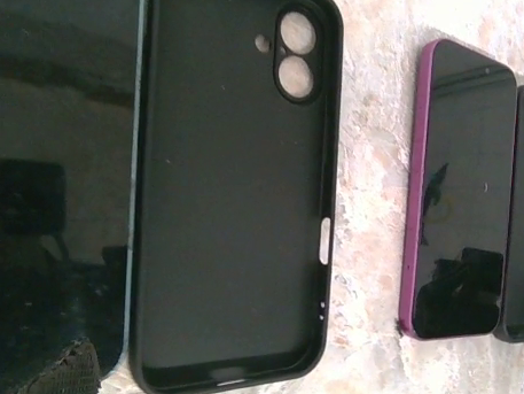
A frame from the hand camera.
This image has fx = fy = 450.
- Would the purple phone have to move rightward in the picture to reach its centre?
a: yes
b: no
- b
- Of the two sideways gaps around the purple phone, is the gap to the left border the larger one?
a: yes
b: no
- a
